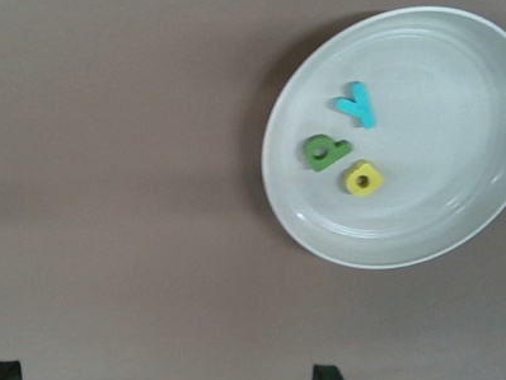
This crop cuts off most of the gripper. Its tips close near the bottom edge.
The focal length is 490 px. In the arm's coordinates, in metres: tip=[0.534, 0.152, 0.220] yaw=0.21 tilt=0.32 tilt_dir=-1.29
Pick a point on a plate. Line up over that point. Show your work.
Plate: at (448, 79)
Where the gripper would land: (178, 148)
Error right in the image ≈ 0.193 m
Error up in the image ≈ 0.050 m
Image right, in the arm's axes = (cos(yaw), sin(yaw)) = (cos(0.21), sin(0.21)) = (0.978, 0.208)
Image up, in the arm's axes = (-sin(yaw), cos(yaw)) = (-0.208, 0.978)
Move = error right × image right + error up × image up = 0.193 × (0.978, 0.208) + 0.050 × (-0.208, 0.978) = (0.178, 0.089) m
New position = tip + move = (0.534, 0.152) + (0.178, 0.089) = (0.712, 0.241) m
Distance to move = √(0.178² + 0.089²) = 0.199 m
Lined up already (within 0.02 m)? 0.199 ≥ 0.02, so no
